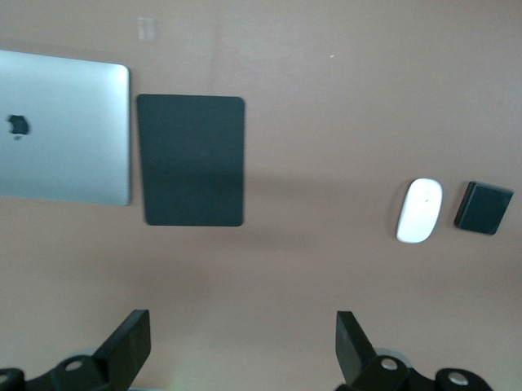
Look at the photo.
For a two-finger grasp, how wide is the glossy white oval plastic mouse near <421, 208>?
1. 3 cm 2. 2 cm 3. 6 cm
Answer:
3.
how long is the glossy white oval plastic mouse near <421, 208>
1. 11 cm 2. 35 cm 3. 20 cm
Answer:
1.
Give me the range from the camera to the glossy white oval plastic mouse near <421, 208>.
1. 78 cm 2. 52 cm
Answer:
2.
